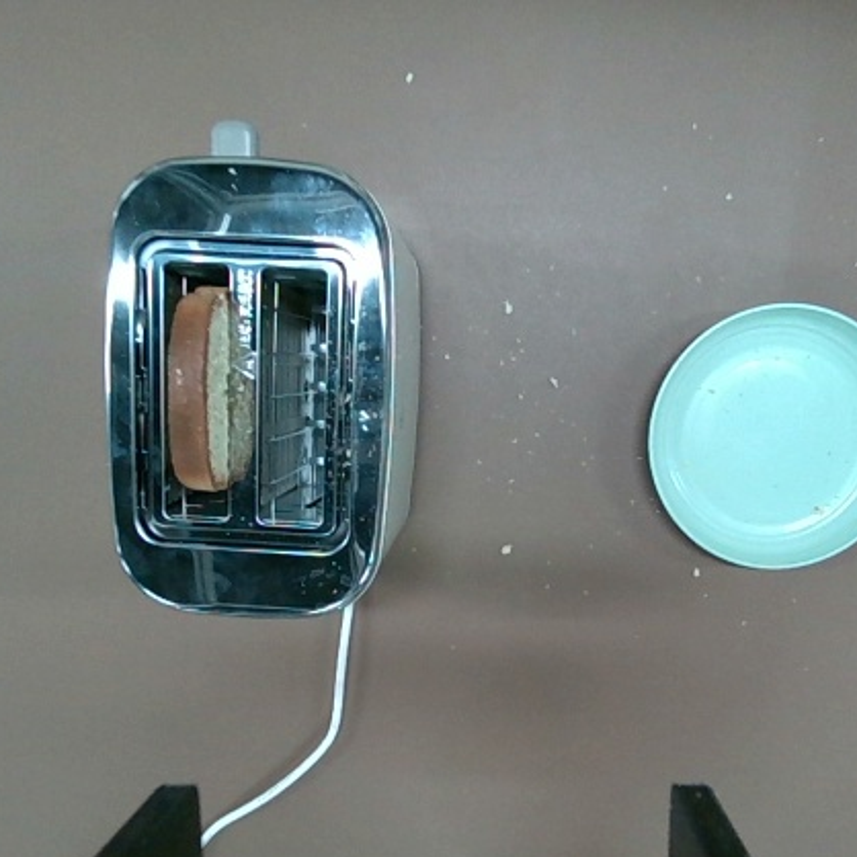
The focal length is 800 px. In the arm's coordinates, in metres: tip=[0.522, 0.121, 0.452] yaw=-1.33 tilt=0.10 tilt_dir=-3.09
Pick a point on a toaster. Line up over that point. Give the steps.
Toaster: pixel (310, 267)
Spot straight below the gripper: (485, 471)
Error right in the picture ≈ -0.084 m
Error up in the picture ≈ 0.137 m
Picture right, in the arm's axes = (cos(yaw), sin(yaw)) = (cos(-1.33), sin(-1.33)) = (0.238, -0.971)
Picture up, in the arm's axes = (-sin(yaw), cos(yaw)) = (0.971, 0.238)
Move = error right × picture right + error up × picture up = -0.084 × (0.238, -0.971) + 0.137 × (0.971, 0.238) = (0.113, 0.114) m
Goal = tip + move = (0.522, 0.121) + (0.113, 0.114) = (0.635, 0.235) m
Length of the move = √(0.113² + 0.114²) = 0.161 m
Lined up before moving (within 0.02 m)? 0.161 ≥ 0.02, so no
